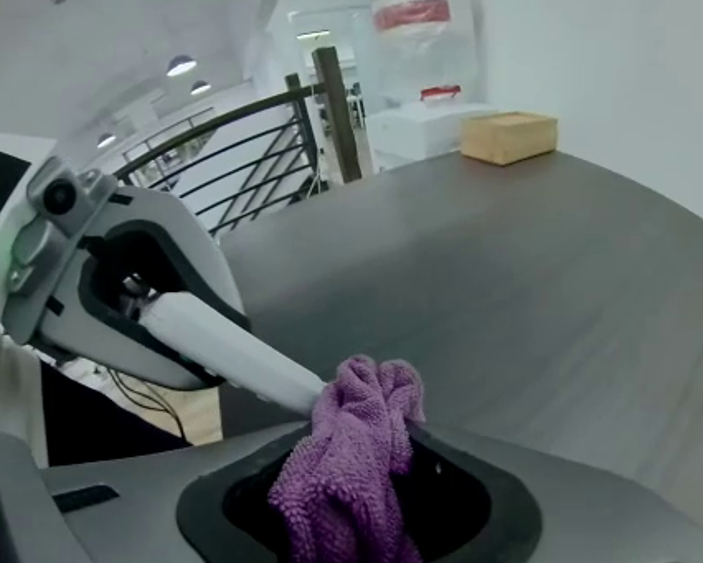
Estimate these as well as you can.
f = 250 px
From the camera's viewpoint, the farther of the point at (502, 240) and the point at (477, 426) is the point at (502, 240).
The distance between the lens and the bunched purple cloth at (345, 494) is 5.3 centimeters.
The difference in camera distance, the point at (523, 154) minus the point at (456, 375), is 27.3 centimeters.
Between the point at (253, 430) and the bunched purple cloth at (345, 494), the distance is 15.0 centimeters.
